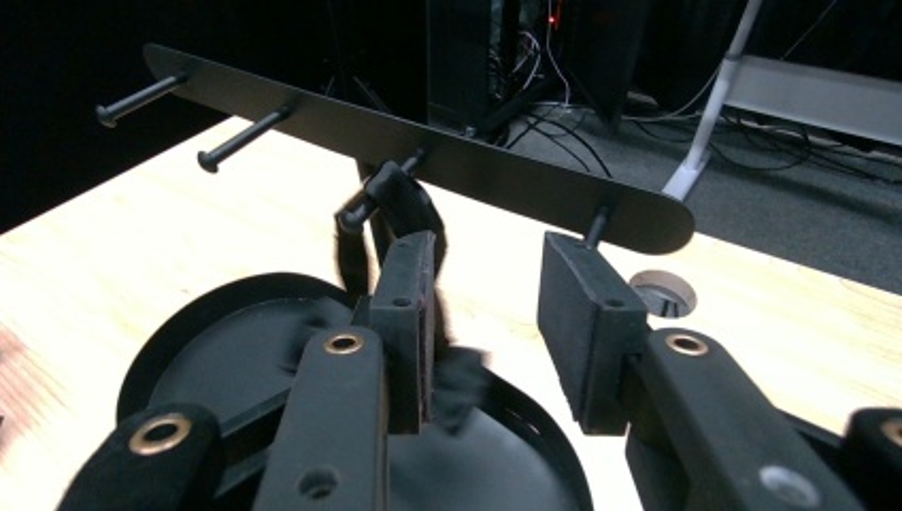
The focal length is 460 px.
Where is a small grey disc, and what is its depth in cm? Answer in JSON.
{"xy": [662, 290], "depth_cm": 35.6}
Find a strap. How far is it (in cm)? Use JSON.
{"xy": [398, 201], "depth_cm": 15.2}
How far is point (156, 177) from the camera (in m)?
0.500
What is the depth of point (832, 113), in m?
1.240
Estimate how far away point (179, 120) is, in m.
0.945
